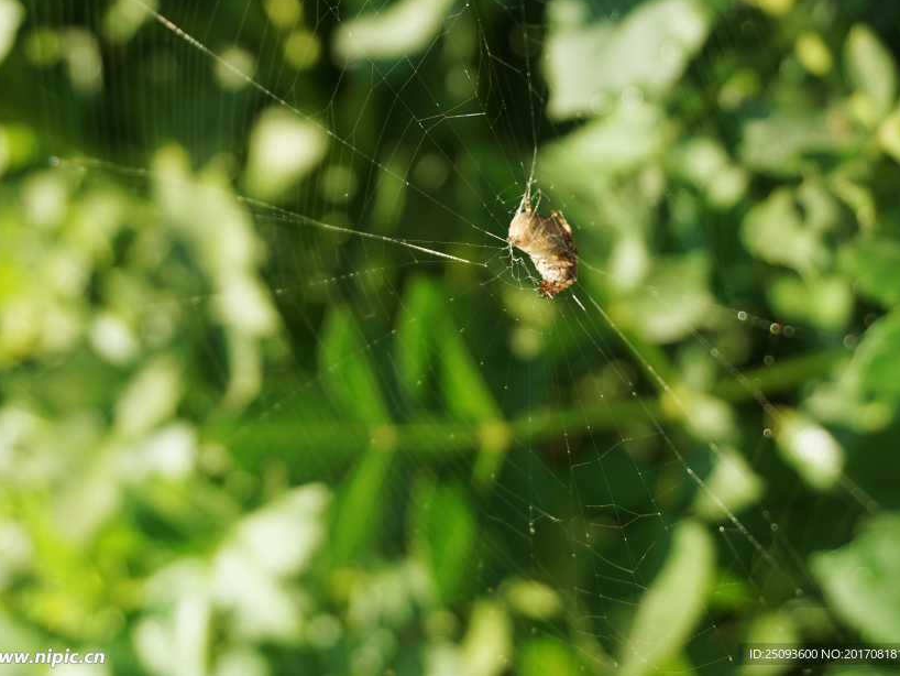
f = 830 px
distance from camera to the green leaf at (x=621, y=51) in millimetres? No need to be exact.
153 mm.
